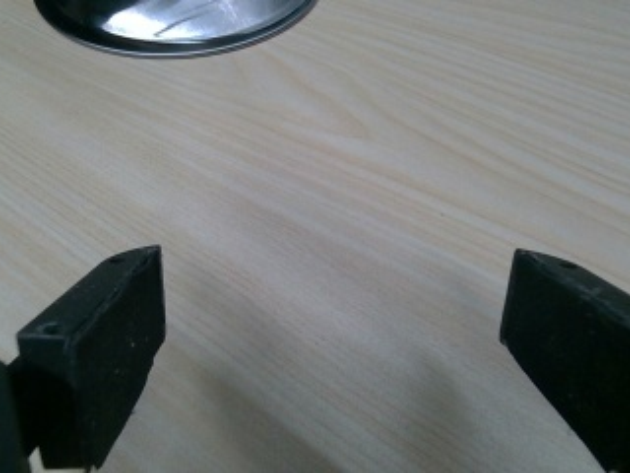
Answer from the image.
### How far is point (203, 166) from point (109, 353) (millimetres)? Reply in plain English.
The actual distance between point (203, 166) and point (109, 353) is close to 98 mm.

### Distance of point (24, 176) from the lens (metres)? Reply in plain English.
From the viewpoint of this photo, point (24, 176) is 0.145 m away.

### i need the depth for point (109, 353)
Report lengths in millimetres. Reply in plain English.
The estimated depth of point (109, 353) from the camera is 66 mm.

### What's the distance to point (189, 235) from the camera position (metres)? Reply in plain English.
The range from the camera to point (189, 235) is 0.137 m.

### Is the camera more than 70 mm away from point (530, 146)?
Yep

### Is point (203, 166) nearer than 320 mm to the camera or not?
Yep

